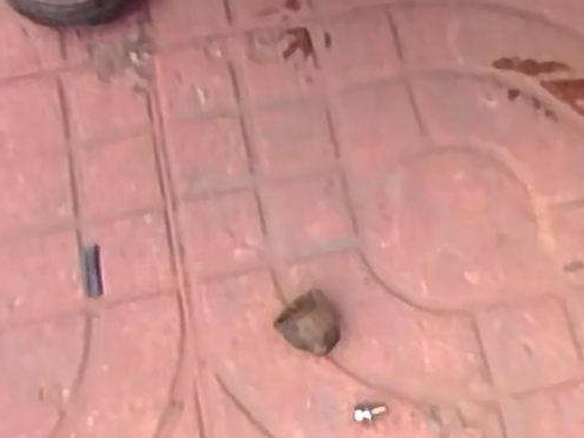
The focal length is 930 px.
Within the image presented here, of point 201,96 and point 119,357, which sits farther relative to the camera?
point 201,96

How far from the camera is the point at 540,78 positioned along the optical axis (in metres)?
0.540

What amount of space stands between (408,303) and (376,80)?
14.2 centimetres

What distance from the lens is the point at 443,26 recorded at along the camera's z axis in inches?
22.14

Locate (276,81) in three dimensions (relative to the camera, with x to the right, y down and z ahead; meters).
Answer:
(-0.008, -0.082, 0.559)

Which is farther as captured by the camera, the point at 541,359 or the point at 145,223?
the point at 145,223

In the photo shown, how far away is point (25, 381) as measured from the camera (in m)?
0.499

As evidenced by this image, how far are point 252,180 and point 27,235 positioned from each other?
0.129 m

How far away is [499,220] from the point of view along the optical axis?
1.661 feet

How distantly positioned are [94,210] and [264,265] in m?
0.104

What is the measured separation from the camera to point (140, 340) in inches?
19.57

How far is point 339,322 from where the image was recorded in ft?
1.583

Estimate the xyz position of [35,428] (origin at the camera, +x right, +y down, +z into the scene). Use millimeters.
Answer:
(-131, 108, 487)

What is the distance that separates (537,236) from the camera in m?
0.502

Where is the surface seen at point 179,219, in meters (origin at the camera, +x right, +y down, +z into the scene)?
(-0.062, 0.000, 0.528)

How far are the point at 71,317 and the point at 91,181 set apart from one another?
3.22 inches

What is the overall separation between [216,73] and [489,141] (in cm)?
16.9

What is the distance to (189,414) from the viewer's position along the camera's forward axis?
1.573ft

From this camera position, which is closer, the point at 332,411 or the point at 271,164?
the point at 332,411

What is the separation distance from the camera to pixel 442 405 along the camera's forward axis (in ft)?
1.534

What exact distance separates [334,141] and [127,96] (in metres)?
0.127
